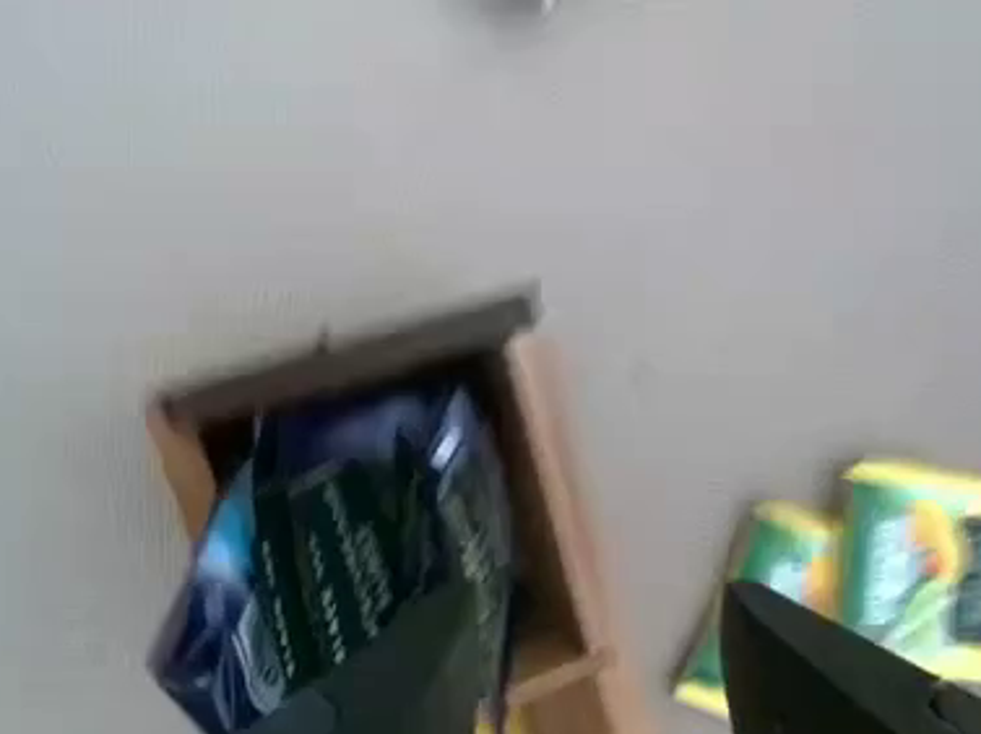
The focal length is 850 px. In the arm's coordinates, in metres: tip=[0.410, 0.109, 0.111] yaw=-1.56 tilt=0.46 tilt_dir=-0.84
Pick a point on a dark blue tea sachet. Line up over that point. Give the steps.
Dark blue tea sachet: at (342, 558)
Spot straight below the gripper: (468, 557)
Offset right in the image ≈ -0.026 m
Offset up in the image ≈ 0.002 m
Image right, in the arm's axes = (cos(yaw), sin(yaw)) = (cos(-1.56), sin(-1.56)) = (0.011, -1.000)
Image up, in the arm's axes = (-sin(yaw), cos(yaw)) = (1.000, 0.011)
Move = offset right * image right + offset up * image up = -0.026 * (0.011, -1.000) + 0.002 * (1.000, 0.011) = (0.002, 0.026) m
Target = tip + move = (0.410, 0.109) + (0.002, 0.026) = (0.412, 0.135) m
Length of the move = sqrt(0.002^2 + 0.026^2) = 0.026 m
Lined up before the move (within 0.02 m)? 0.026 >= 0.02, so no
